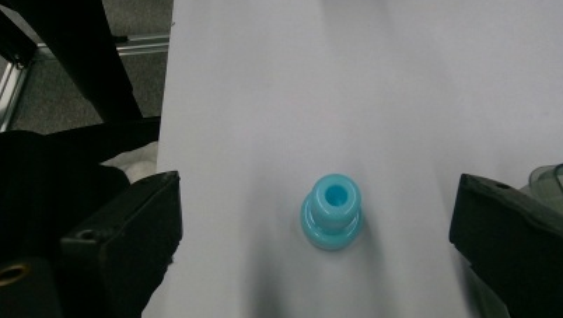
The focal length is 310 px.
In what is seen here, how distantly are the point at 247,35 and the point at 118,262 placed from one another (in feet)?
0.554

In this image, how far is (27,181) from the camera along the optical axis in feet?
0.717

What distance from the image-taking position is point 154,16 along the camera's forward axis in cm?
127.0

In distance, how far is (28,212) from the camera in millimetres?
205

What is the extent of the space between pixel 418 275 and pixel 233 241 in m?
0.082

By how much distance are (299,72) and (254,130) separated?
47 millimetres

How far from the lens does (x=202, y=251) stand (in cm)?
14.0

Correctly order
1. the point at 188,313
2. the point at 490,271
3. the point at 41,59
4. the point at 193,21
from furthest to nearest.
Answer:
the point at 41,59 → the point at 193,21 → the point at 188,313 → the point at 490,271

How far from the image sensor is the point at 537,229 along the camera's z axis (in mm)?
63

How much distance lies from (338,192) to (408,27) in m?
0.137

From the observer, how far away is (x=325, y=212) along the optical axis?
4.18 inches

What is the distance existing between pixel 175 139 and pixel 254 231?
0.068m

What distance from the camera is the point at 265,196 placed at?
0.149 meters

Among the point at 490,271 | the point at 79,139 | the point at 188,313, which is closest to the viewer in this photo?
the point at 490,271

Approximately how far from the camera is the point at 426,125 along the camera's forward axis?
0.159 m

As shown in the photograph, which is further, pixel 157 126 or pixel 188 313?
pixel 157 126

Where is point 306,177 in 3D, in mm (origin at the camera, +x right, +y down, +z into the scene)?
(12, 9, 152)

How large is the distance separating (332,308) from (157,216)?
0.085 m

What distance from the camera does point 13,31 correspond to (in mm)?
1099

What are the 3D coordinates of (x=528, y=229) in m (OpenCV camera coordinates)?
(0.054, 0.015, 0.065)

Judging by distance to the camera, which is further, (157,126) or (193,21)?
(157,126)

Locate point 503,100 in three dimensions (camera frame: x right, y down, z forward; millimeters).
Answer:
(120, -32, 162)

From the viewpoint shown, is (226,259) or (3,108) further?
(3,108)
